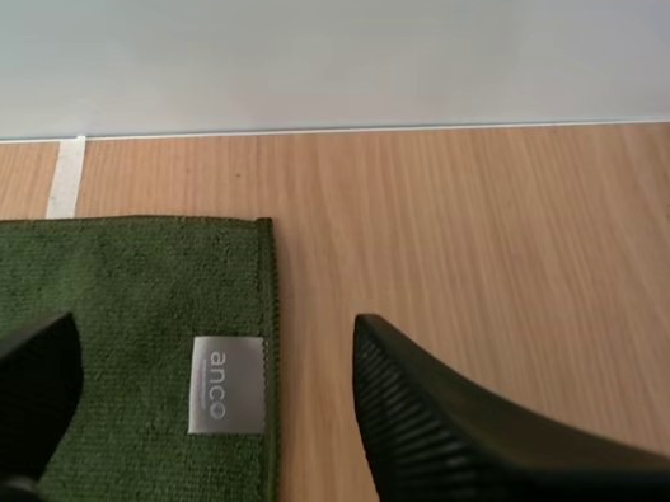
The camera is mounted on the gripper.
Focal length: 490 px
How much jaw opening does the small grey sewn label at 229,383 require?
~26 mm.

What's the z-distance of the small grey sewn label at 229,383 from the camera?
~171 mm.

